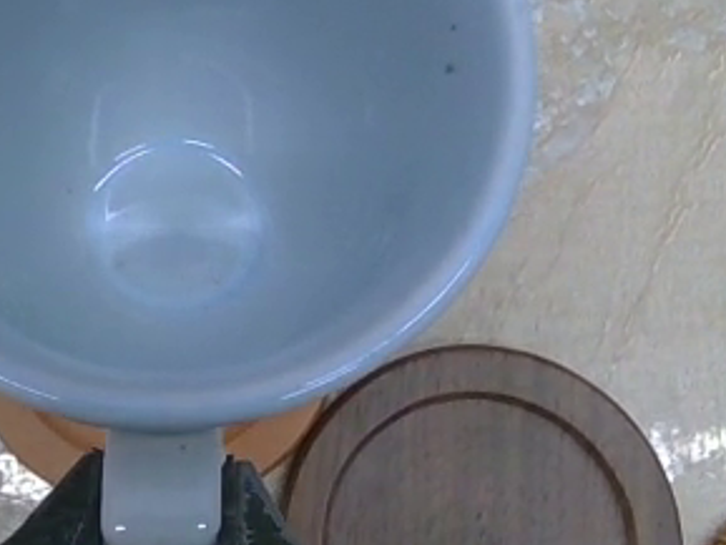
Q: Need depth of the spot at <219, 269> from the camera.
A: Depth: 16.1 centimetres.
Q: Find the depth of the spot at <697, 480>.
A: It's roughly 23.6 centimetres from the lens.
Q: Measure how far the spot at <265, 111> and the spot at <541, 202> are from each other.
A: Somewhere around 10.9 centimetres.
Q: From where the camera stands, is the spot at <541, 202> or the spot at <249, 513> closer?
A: It looks like the spot at <249, 513> is nearer.
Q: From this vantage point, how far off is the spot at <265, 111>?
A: Depth: 15.5 centimetres.
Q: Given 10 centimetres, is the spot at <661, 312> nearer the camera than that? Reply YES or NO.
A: NO
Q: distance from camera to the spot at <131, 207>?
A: The camera is 16.1 centimetres from the spot at <131, 207>.
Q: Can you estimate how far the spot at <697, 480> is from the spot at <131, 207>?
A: About 14.9 centimetres.
